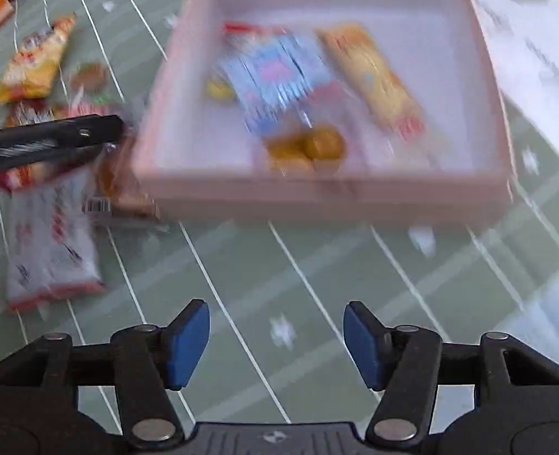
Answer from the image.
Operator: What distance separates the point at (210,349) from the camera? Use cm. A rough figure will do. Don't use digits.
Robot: Twenty-three centimetres.
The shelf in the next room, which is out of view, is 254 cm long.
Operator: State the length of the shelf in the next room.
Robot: The shelf in the next room is 254 cm long.
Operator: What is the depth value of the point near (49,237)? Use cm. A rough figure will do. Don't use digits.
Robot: Twenty-seven centimetres.
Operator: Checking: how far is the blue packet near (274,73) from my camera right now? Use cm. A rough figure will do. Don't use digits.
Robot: Twenty-six centimetres.
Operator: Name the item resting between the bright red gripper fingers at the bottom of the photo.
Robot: The fingers are black, with nothing between them.
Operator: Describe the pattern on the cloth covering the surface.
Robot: White lines and small star-like marks
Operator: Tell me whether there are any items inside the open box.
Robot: Yes, there are several items inside the box.
